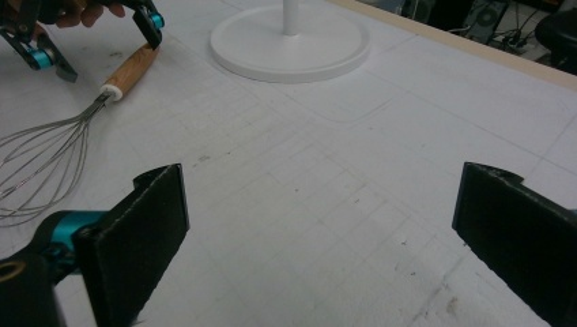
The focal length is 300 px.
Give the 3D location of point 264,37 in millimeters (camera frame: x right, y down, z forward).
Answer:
(-30, -161, 377)

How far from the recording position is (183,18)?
17.76 inches

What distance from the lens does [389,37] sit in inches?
15.59

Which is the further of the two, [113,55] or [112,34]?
[112,34]

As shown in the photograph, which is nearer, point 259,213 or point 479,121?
point 259,213

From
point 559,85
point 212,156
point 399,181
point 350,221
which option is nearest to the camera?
point 350,221

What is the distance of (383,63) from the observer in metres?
0.348

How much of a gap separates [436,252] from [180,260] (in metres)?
0.157

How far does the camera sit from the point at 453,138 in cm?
25.5

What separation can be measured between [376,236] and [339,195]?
0.039 m

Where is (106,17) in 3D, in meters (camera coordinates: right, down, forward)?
(-0.285, -0.229, 0.460)

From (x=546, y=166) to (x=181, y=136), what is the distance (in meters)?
0.299

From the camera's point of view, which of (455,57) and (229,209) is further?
(455,57)

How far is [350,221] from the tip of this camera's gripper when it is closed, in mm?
98

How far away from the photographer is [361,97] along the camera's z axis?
0.984ft

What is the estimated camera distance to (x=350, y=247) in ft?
0.608

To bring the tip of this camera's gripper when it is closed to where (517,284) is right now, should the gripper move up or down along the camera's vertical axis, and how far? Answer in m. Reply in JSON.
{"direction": "down", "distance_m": 0.023}

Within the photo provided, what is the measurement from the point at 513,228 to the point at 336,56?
30.2 cm

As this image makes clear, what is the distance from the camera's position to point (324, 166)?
234 millimetres

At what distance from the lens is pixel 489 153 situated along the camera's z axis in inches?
9.50

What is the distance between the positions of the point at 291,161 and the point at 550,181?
194 millimetres

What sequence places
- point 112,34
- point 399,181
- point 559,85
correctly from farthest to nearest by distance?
1. point 112,34
2. point 559,85
3. point 399,181

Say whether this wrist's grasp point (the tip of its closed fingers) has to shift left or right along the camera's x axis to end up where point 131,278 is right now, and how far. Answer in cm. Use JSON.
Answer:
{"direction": "left", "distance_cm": 4.3}

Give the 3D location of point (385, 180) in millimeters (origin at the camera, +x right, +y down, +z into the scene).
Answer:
(74, 13, 223)

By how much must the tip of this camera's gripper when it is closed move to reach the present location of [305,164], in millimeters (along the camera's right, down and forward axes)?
(5, -6, 124)

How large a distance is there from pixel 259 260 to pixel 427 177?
0.140 meters

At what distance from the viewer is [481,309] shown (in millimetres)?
159
